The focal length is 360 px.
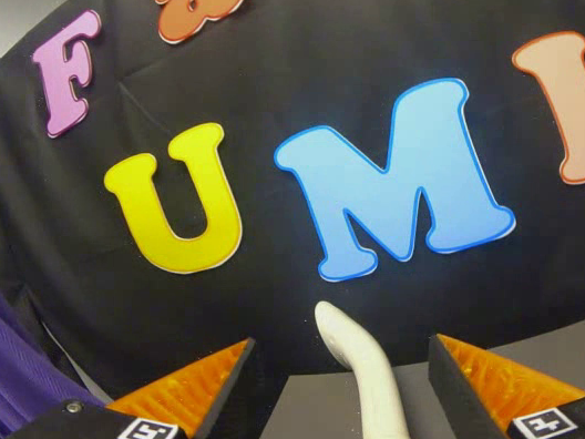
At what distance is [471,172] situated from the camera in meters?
0.530

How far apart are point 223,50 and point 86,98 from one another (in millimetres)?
376

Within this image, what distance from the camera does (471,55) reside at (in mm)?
483

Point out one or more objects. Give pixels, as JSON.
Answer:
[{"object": "steamer", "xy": [371, 396]}]

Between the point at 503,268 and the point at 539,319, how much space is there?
15.7 centimetres

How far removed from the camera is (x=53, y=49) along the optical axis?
715mm

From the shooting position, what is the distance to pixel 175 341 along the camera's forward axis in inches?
29.82

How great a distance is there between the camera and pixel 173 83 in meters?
0.663

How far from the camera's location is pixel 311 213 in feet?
2.088

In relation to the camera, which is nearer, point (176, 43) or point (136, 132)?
point (176, 43)

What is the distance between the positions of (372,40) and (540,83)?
299mm

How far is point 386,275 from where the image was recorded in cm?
62.0

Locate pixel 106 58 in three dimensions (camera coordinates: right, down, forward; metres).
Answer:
(-0.448, -0.410, 0.688)

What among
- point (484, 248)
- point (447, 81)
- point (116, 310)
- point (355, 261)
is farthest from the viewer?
point (116, 310)

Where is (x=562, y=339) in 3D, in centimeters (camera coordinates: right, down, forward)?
(27.3, 15.5, 28.4)

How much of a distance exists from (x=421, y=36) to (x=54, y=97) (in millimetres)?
870

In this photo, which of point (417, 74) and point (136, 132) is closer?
point (417, 74)

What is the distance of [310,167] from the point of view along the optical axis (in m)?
0.618
